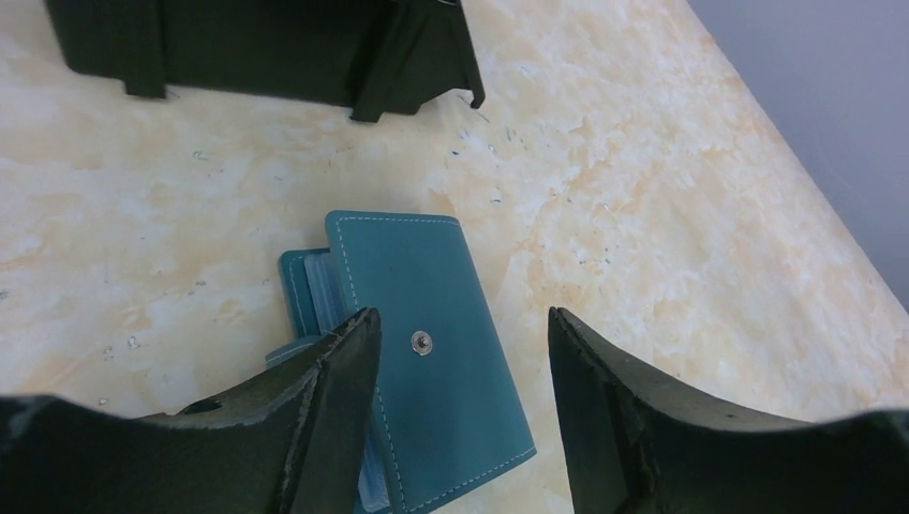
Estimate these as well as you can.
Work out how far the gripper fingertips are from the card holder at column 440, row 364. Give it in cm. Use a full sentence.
Measured at the fingertips, my distance to the card holder at column 440, row 364 is 2.5cm.
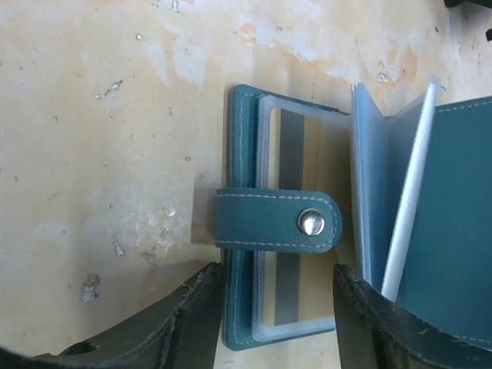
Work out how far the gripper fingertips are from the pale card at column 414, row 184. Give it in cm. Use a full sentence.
Measured at the fingertips, my distance to the pale card at column 414, row 184 is 7.0cm.
